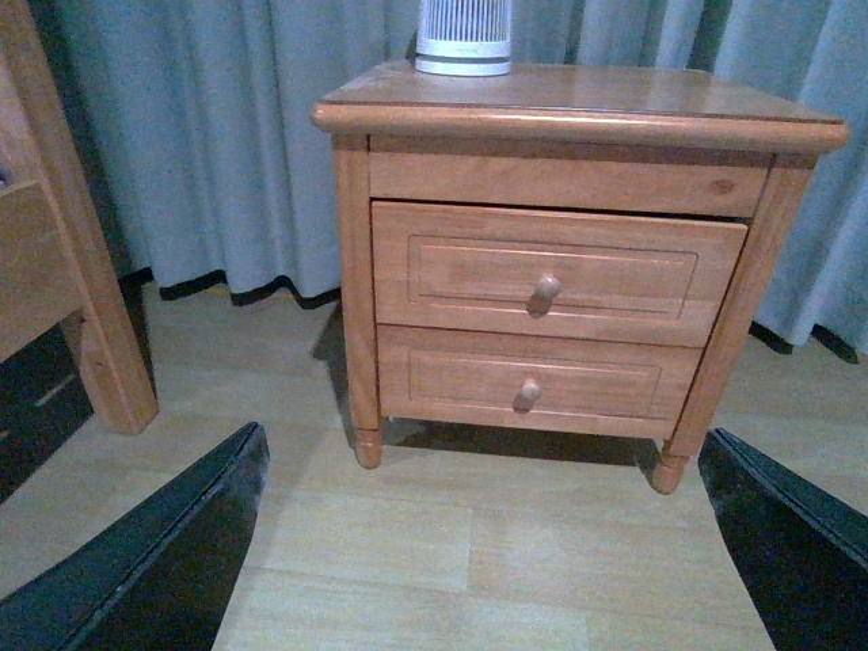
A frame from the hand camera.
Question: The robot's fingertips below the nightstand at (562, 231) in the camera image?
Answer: yes

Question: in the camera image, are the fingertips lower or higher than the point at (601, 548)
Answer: higher

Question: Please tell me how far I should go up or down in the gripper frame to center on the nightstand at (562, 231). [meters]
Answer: down by 0.104

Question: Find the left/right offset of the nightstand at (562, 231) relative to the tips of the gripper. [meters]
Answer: right by 0.114

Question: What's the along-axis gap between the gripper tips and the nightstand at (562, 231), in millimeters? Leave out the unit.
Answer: 417

